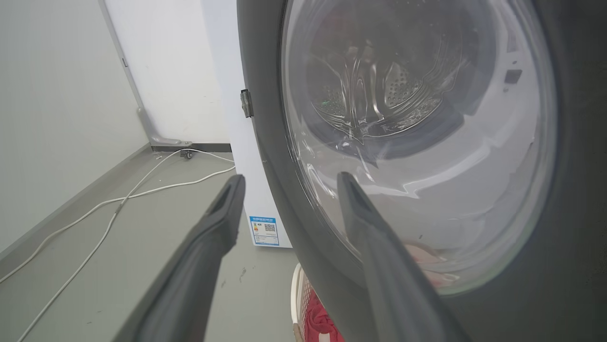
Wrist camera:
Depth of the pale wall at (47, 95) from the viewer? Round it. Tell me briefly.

That's 29 inches.

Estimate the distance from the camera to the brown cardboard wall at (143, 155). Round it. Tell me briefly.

I can't spot any brown cardboard wall.

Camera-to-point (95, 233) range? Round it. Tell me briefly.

That's 31 inches.

